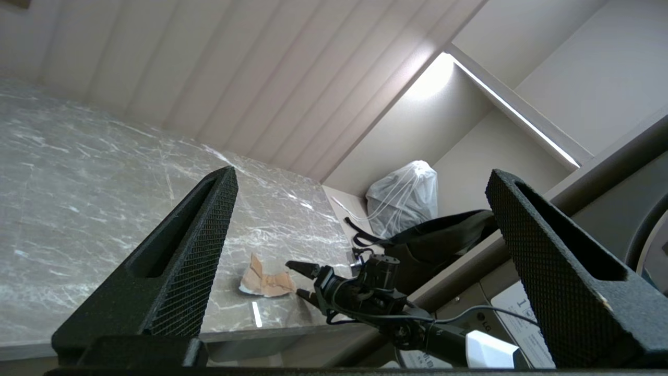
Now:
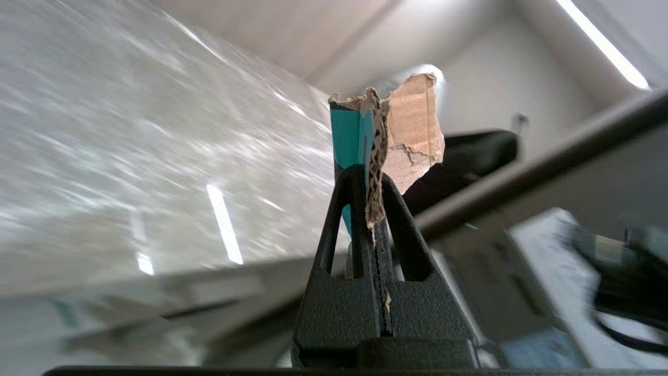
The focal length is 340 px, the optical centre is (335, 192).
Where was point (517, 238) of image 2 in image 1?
[497, 307]
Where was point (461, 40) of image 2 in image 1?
[451, 136]
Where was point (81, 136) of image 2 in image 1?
[137, 236]
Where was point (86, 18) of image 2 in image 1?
[150, 158]
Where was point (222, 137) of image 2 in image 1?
[239, 232]
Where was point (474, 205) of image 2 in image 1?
[458, 278]
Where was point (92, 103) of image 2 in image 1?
[146, 214]
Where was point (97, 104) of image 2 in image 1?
[149, 214]
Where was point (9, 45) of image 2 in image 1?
[103, 183]
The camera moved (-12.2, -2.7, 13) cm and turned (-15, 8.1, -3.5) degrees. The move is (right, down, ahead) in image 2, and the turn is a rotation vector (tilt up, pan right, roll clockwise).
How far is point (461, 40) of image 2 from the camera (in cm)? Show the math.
Same point in image 1: (451, 136)
Lens distortion: small
With the camera's turn undone = (451, 136) rotated by (15, -8.1, 3.5) degrees = (412, 49)
Shift in x = 412 - 461 = -49 px
Pixels from centre = 412 - 335 = 77 px
Depth = (focal length * move right - pixels from centre * move ahead) / shift = (340 * (-12.2) - 77 * 13) / (-49) = (-4148 - 1001) / (-49) = -5149 / (-49) = 105.1 cm
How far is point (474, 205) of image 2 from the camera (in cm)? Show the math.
Same point in image 1: (458, 278)
Lens distortion: small
With the camera's turn undone = (458, 278) rotated by (15, -8.1, 3.5) degrees = (400, 191)
Shift in x = 400 - 474 = -74 px
Pixels from centre = 400 - 335 = 65 px
Depth = (focal length * move right - pixels from centre * move ahead) / shift = (340 * (-12.2) - 65 * 13) / (-74) = (-4148 - 845) / (-74) = -4993 / (-74) = 67.5 cm
